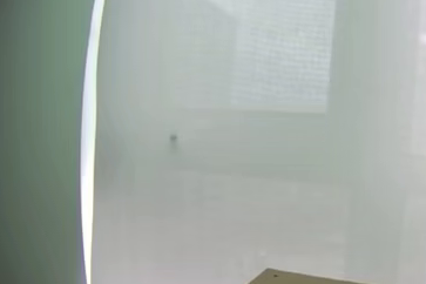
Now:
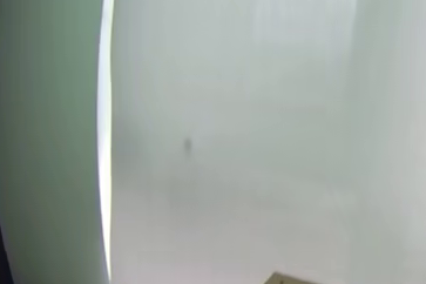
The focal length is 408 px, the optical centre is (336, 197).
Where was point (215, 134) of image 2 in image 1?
[200, 127]
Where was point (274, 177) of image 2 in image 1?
[261, 165]
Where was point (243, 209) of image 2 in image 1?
[230, 203]
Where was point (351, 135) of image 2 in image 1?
[338, 111]
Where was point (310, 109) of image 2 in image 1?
[295, 90]
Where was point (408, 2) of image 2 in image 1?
out of view
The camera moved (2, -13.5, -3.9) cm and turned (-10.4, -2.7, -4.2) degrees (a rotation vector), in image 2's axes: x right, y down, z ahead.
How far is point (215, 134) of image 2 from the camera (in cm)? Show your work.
In image 1: (200, 127)
Lens distortion: too large to triangulate
Estimated depth ≈ 63.9 cm
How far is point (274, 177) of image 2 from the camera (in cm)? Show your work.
In image 1: (261, 165)
Lens distortion: small
With the camera's turn undone = (261, 165) rotated by (10.4, 2.7, 4.2) degrees = (284, 84)
Parallax in y = 84 - 177 = -93 px
Pixels from centre = 84 - 197 = -113 px
Depth = (focal length · move down - pixels from centre · move ahead) / parallax = (408 · (-13.5) - (-113) · (-3.9)) / (-93) = (-5508 - 440.7) / (-93) = -5948.7 / (-93) = 64.0 cm
